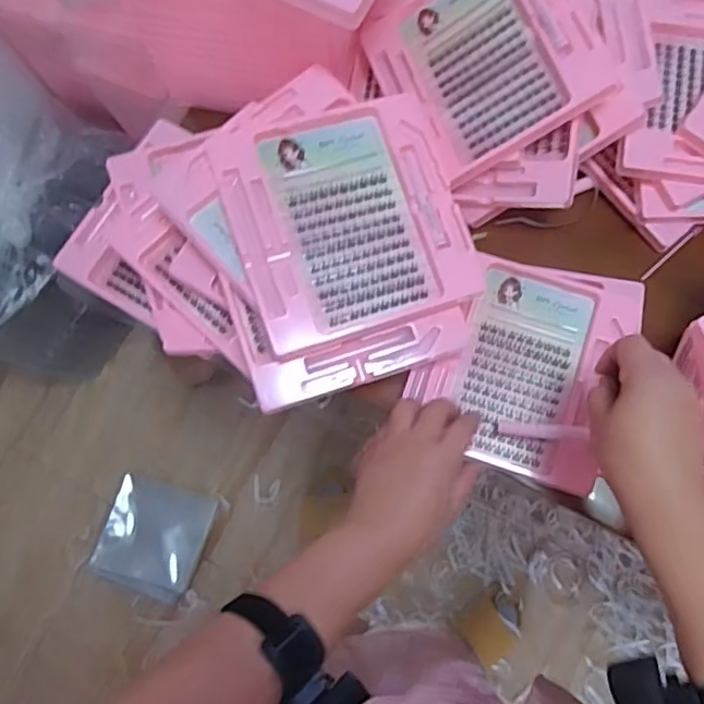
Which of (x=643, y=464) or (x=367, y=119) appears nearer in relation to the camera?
(x=643, y=464)

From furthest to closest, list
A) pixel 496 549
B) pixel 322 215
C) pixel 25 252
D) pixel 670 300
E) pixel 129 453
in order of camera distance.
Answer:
pixel 129 453
pixel 496 549
pixel 25 252
pixel 670 300
pixel 322 215

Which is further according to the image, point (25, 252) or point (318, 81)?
point (25, 252)

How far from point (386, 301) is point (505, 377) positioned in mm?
148

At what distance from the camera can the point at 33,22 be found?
1133 mm

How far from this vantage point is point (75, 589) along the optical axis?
57.50 inches

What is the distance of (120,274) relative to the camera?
680 mm

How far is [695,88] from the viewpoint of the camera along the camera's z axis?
59.4 cm

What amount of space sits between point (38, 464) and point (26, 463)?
0.95 inches

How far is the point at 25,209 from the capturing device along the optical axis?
3.792ft

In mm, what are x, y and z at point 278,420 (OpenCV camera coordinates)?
(-162, 153, 1458)

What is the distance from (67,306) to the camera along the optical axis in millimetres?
1349

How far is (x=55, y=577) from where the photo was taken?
4.770ft

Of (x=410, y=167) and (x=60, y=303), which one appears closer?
(x=410, y=167)

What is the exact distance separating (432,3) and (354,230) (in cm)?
26.0

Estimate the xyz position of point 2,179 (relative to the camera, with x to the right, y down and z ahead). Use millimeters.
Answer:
(-597, -298, 1156)

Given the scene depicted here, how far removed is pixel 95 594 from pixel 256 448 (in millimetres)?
468

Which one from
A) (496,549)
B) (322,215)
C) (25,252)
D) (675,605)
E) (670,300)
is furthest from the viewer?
(496,549)

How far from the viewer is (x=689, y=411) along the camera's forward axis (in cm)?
40.5

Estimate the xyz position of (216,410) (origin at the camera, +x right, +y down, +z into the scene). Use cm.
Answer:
(-30.0, 13.1, 146.4)

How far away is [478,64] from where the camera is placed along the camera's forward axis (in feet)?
1.96

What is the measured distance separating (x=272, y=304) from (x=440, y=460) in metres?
0.19

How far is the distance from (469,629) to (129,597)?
29.25 inches
